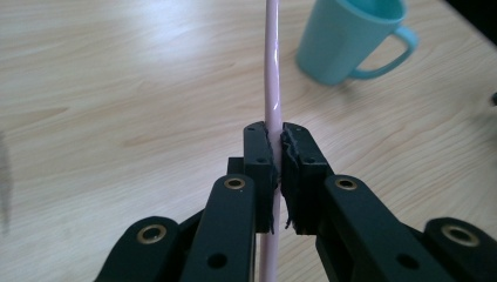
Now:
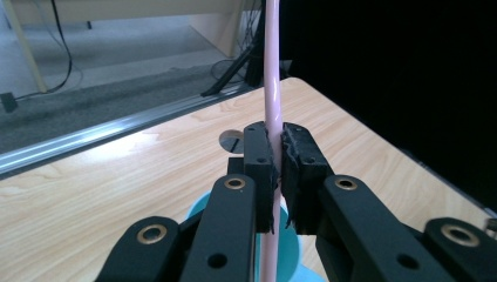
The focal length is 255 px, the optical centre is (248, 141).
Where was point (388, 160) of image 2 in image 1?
[471, 40]
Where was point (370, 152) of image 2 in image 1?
[455, 30]
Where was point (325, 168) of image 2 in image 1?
on the gripper
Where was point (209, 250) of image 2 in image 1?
on the gripper
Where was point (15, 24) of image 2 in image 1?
out of view
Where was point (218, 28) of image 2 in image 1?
out of view
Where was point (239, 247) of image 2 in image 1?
on the gripper
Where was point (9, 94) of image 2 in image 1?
out of view
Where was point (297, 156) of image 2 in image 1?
on the gripper
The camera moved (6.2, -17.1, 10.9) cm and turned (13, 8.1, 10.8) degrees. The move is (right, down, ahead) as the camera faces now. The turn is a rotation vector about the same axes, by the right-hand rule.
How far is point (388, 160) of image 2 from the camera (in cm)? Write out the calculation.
In image 1: (471, 40)
Lens distortion: small
Corrected for the turn = (471, 40) rotated by (-13, -8.1, -10.8) degrees = (388, 79)
Disparity in y = 79 - 160 = -81 px
Pixels from centre = 79 - 141 = -62 px
Depth = (focal length * move down - pixels from centre * move ahead) / disparity = (255 * (-17.1) - (-62) * 10.9) / (-81) = (-4360.5 - (-675.8)) / (-81) = -3684.7 / (-81) = 45.5 cm
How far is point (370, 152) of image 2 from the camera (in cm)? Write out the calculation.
In image 1: (455, 30)
Lens distortion: small
Corrected for the turn = (455, 30) rotated by (-13, -8.1, -10.8) degrees = (374, 73)
Disparity in y = 73 - 152 = -79 px
Pixels from centre = 73 - 141 = -68 px
Depth = (focal length * move down - pixels from centre * move ahead) / disparity = (255 * (-17.1) - (-68) * 10.9) / (-79) = (-4360.5 - (-741.2)) / (-79) = -3619.3 / (-79) = 45.8 cm
